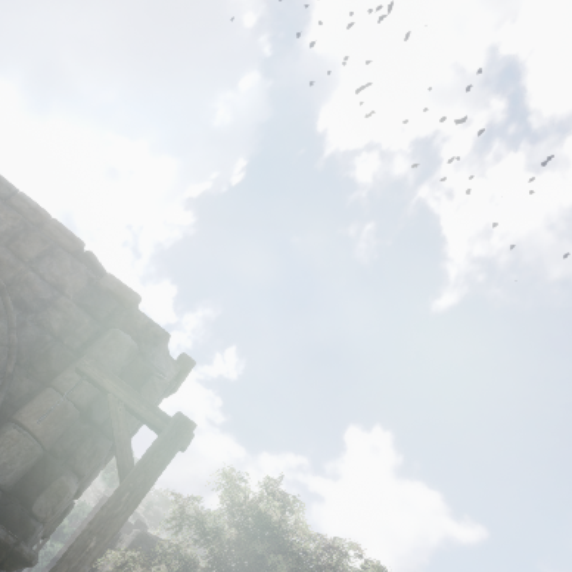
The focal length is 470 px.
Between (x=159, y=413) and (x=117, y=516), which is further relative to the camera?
(x=159, y=413)

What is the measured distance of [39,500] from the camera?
614cm

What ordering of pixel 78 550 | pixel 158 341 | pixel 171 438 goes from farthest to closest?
pixel 158 341 → pixel 171 438 → pixel 78 550

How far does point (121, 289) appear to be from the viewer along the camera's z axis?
8050 millimetres

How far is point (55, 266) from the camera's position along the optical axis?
25.6 feet

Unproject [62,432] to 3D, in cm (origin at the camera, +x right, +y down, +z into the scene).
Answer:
(-309, 203, 658)

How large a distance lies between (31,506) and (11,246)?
13.0ft

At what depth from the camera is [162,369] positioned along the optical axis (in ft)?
25.9

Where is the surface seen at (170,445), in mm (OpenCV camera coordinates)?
(-1277, 1772, 5230)

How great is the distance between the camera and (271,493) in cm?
1705

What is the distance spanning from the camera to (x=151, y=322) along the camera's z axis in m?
8.01

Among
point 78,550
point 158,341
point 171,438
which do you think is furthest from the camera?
point 158,341

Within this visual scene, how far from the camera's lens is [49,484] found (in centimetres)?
631

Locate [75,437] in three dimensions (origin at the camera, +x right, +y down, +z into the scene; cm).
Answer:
(-297, 214, 672)

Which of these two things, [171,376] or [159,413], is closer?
[159,413]

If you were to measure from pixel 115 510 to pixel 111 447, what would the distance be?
2554mm

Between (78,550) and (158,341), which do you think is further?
(158,341)

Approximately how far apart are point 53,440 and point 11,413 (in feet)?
2.36

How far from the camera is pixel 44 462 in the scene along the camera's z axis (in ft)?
21.1

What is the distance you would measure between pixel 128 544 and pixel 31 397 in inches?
675

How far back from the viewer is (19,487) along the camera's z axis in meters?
6.18

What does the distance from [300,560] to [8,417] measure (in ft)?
36.0

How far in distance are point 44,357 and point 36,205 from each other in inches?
108
